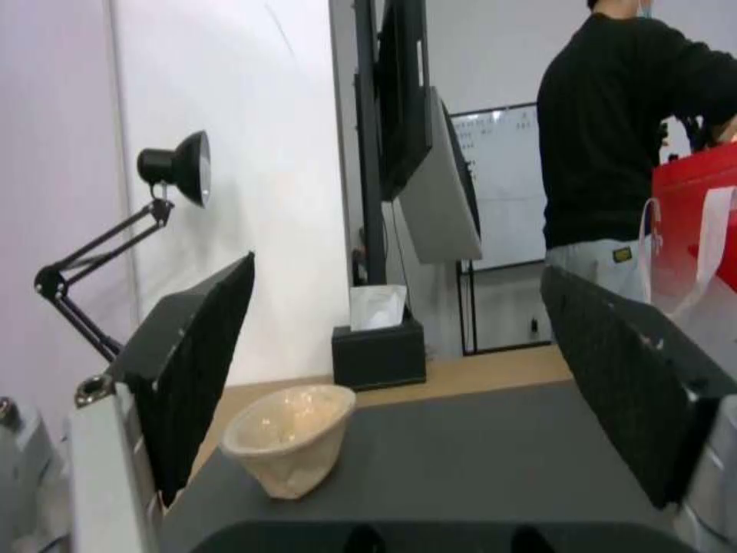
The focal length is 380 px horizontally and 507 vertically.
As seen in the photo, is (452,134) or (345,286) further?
(452,134)

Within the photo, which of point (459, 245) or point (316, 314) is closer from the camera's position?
point (316, 314)

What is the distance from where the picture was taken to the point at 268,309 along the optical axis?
3.136 ft

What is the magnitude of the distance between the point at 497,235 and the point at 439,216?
3.758ft

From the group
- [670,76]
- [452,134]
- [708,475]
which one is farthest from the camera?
[452,134]

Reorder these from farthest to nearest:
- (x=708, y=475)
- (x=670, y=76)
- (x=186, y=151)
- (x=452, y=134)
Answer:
(x=452, y=134) → (x=670, y=76) → (x=186, y=151) → (x=708, y=475)

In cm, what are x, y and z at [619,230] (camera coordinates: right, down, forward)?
(80.8, -11.9, 118.2)

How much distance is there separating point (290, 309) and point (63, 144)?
2.098 ft

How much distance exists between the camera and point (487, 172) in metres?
2.990

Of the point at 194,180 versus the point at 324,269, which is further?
the point at 324,269

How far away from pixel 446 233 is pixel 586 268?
0.915 metres

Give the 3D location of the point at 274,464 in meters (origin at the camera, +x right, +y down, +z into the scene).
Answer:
(-0.106, 0.159, 0.433)

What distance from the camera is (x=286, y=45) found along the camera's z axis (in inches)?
36.98

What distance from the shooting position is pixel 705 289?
49.2 centimetres

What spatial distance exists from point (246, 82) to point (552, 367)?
880mm

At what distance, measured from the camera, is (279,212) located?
95.2 centimetres

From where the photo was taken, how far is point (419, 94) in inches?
36.11

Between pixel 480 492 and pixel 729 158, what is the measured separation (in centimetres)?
43.0

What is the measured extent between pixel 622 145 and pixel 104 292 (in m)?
1.529

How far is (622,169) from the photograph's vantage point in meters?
1.191

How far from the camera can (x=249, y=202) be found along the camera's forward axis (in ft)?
3.122

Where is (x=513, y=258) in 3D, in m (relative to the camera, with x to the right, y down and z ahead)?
(1.178, -0.134, 2.996)

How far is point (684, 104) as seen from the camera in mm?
1114
